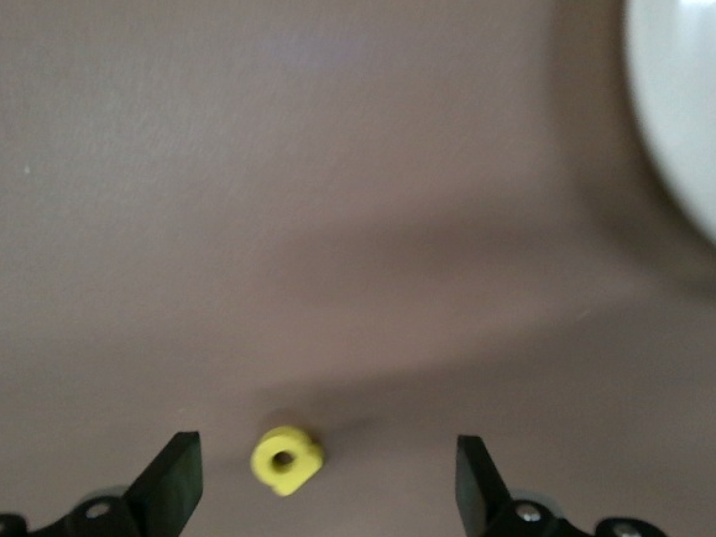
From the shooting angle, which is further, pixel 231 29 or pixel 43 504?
pixel 43 504

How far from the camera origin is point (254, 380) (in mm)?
203

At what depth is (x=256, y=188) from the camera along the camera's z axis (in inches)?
7.38

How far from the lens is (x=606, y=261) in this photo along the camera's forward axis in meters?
0.19

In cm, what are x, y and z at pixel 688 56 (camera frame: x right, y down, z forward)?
(11.5, -7.4, 16.5)

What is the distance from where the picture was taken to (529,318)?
0.19 m

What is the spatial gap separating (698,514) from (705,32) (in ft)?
0.65

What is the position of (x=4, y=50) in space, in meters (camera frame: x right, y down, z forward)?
(-0.132, -0.082, 0.181)

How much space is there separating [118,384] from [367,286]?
116mm

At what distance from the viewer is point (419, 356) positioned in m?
0.20

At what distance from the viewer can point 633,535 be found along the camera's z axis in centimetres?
9.5

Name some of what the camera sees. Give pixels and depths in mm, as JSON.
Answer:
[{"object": "beige plate", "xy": [709, 125], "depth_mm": 170}]

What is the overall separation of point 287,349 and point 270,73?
0.356 ft

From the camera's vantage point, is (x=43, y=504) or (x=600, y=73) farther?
(x=43, y=504)

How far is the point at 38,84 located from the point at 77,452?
0.15 m

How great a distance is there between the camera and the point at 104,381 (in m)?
0.20

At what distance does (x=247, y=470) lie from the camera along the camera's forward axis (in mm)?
211
